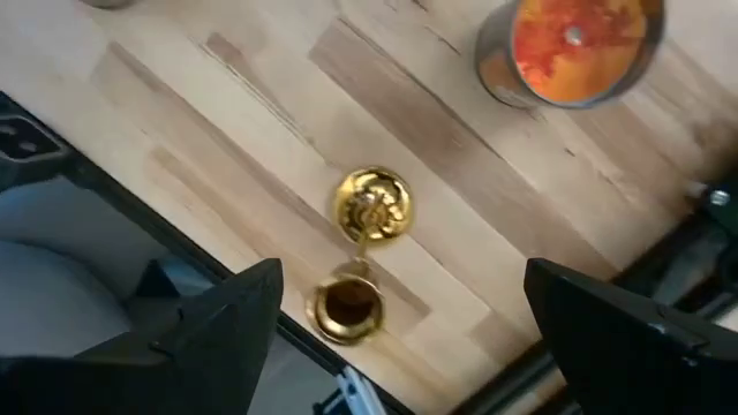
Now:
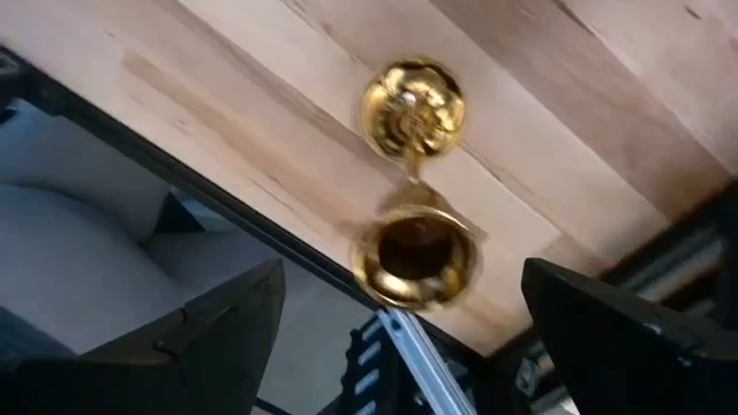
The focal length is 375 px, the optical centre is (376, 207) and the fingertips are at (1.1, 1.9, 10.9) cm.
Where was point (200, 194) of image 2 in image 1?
[187, 256]
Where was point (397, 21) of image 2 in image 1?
[362, 141]
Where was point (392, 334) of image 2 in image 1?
[348, 398]
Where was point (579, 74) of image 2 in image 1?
[497, 188]
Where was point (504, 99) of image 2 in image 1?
[443, 202]
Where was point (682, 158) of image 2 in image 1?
[577, 252]
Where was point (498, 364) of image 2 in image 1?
out of view
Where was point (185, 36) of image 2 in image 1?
[202, 137]
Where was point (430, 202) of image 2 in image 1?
[362, 274]
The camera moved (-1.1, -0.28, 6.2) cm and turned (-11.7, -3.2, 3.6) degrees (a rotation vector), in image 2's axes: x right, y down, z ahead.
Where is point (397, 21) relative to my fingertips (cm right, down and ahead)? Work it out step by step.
Match in image 1: (362, 141)
Lens distortion: small
With the camera's turn undone = (362, 141) rotated by (11.7, 3.2, -3.6) degrees = (376, 58)
Shift in y = 58 − 21 = 37 px
Pixels from centre = 58 − 207 = -149 px
Depth = (focal length × move down − pixels from centre × move ahead) / shift = (375 × (-0.28) − (-149) × 6.2) / 37 = (-105 − (-923.8)) / 37 = 818.8 / 37 = 22.1 cm
Right of the camera = (x − centre x) × depth / focal length = (397 − 376) × 22.1 / 375 = 1.2 cm
Down from the camera = (y − centre y) × depth / focal length = (21 − 207) × 22.1 / 375 = -11.0 cm
From the fingertips = (right, down, depth) − fingertips = (1.2, -11.0, 22.1) − (1.1, 1.9, 10.9) = (0.1, -12.9, 11.2) cm
If I closed now, would that point be between the fingertips? no
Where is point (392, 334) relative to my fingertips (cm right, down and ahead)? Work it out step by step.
Match in image 1: (348, 398)
Lens distortion: small
With the camera's turn undone = (348, 398) rotated by (11.7, 3.2, -3.6) degrees = (379, 310)
Shift in y = 310 − 334 = -24 px
Pixels from centre = 310 − 207 = 103 px
Depth = (focal length × move down − pixels from centre × move ahead) / shift = (375 × (-0.28) − 103 × 6.2) / (-24) = (-105 − 638.6) / (-24) = -743.6 / (-24) = 31.0 cm
Right of the camera = (x − centre x) × depth / focal length = (392 − 376) × 31.0 / 375 = 1.3 cm
Down from the camera = (y − centre y) × depth / focal length = (334 − 207) × 31.0 / 375 = 10.5 cm
From the fingertips = (right, down, depth) − fingertips = (1.3, 10.5, 31.0) − (1.1, 1.9, 10.9) = (0.2, 8.6, 20.1) cm
If I closed now, would that point be between the fingertips? no
